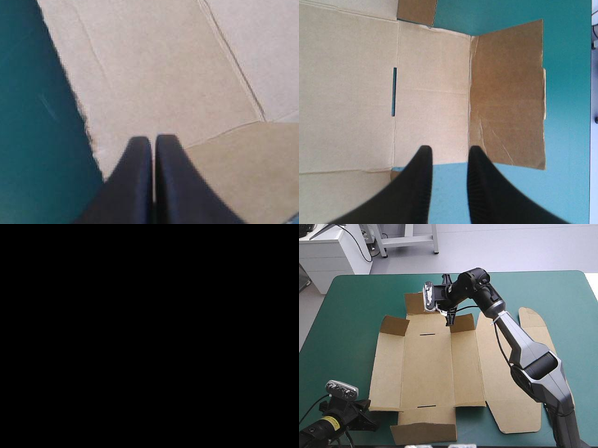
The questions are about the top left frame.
- What's the depth to point (x=121, y=131) in inches?
- about 8.2 inches
- What's the distance from my viewpoint to point (x=141, y=108) in inches?
- about 8.3 inches
- In this picture, how far from the camera is point (x=75, y=114) in inches?
- about 8.4 inches
